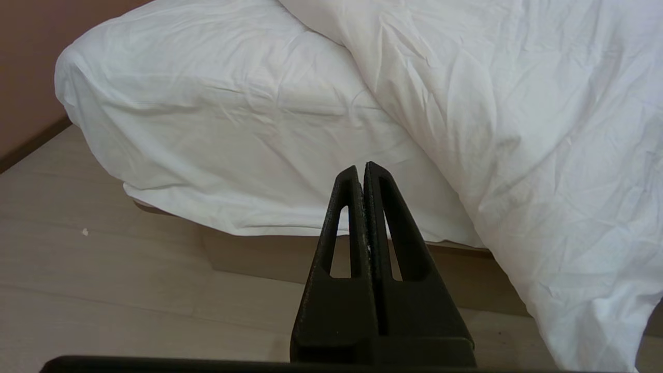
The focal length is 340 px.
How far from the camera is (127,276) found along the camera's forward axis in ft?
2.790

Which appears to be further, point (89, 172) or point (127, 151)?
point (89, 172)

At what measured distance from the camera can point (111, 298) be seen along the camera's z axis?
2.650 ft

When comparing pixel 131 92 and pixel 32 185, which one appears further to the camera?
pixel 32 185

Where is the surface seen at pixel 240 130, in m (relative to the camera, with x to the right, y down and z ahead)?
(-0.136, -0.092, 0.510)

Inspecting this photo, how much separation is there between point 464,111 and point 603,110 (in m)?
0.126

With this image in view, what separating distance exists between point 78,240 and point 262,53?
81.4 cm

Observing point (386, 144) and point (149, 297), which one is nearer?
point (386, 144)

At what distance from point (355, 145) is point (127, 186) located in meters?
0.438

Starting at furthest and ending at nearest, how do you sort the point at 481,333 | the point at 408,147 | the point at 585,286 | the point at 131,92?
the point at 481,333, the point at 131,92, the point at 408,147, the point at 585,286

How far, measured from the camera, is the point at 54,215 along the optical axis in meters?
1.000

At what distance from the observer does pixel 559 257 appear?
0.316 m

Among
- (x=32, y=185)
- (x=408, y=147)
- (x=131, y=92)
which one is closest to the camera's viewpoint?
(x=408, y=147)

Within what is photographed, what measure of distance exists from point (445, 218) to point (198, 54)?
0.447 meters

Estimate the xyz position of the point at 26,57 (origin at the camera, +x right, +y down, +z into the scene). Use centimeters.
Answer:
(-106.5, -46.7, 117.7)

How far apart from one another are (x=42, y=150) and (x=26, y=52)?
0.341 m

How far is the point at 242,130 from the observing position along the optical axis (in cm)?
50.9

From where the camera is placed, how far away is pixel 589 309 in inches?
11.95

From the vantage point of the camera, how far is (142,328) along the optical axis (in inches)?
29.73

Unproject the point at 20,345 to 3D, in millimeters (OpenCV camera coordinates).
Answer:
(-667, 331, 725)

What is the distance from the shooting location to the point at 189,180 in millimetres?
585

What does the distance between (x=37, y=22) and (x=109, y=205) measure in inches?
30.00

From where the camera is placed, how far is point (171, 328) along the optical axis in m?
0.756
